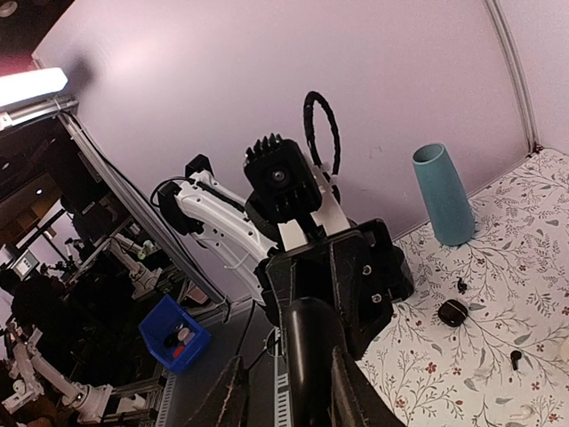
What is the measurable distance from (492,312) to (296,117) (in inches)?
21.64

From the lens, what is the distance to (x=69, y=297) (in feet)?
8.880

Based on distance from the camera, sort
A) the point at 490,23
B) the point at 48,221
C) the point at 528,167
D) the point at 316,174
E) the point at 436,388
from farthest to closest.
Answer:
1. the point at 48,221
2. the point at 528,167
3. the point at 490,23
4. the point at 436,388
5. the point at 316,174

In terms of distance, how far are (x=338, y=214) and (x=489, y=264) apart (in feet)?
1.517

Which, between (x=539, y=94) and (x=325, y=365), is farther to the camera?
(x=539, y=94)

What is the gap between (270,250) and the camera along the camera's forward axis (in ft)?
1.157

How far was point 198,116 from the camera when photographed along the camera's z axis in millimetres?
634

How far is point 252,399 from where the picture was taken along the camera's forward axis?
1.817 feet

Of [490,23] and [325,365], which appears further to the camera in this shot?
[490,23]

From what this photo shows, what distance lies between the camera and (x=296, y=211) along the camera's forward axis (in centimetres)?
19.2

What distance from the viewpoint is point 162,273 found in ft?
4.430

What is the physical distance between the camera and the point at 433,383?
38.8cm

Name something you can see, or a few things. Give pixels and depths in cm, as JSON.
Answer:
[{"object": "case", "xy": [309, 356], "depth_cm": 10.6}]

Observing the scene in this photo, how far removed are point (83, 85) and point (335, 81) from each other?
601mm

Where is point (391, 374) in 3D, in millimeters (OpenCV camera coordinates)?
(181, 277, 447)

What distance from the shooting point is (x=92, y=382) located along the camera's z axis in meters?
2.356

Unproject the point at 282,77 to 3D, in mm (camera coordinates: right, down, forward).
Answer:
(-7, -284, 602)

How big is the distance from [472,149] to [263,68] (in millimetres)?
555
